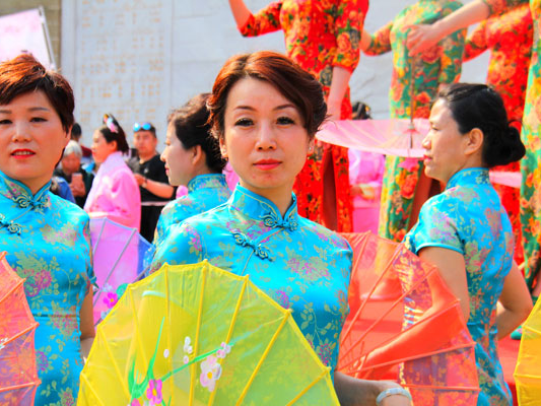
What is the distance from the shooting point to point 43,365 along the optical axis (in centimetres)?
192

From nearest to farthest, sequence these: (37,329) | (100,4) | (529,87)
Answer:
1. (37,329)
2. (529,87)
3. (100,4)

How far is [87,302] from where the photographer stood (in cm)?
216

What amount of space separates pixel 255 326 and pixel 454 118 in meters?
1.54

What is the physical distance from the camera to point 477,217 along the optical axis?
7.65ft

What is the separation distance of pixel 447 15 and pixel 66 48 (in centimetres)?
690

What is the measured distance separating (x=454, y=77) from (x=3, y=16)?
22.5 feet

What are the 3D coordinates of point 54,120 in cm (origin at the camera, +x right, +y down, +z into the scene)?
(-58, -22, 208)

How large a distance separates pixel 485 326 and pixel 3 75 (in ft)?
5.11

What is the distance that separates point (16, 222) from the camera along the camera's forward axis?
78.4 inches

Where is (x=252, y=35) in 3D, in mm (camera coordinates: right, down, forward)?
(-115, -1061, 4881)

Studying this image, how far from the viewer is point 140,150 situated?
6.70m

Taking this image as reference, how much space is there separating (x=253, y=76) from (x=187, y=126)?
151 centimetres

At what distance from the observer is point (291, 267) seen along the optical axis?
5.14 feet

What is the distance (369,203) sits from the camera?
6.02 metres

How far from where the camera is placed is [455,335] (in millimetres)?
1854

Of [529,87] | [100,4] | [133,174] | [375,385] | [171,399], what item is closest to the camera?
[171,399]

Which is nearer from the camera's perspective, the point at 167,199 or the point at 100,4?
the point at 167,199

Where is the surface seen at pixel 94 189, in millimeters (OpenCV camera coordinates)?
(-1342, -105, 5925)

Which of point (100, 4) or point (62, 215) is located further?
point (100, 4)

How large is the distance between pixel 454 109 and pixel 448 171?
0.21m

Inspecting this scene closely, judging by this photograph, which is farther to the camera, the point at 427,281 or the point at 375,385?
the point at 427,281

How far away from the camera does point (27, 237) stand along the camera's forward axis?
198 centimetres
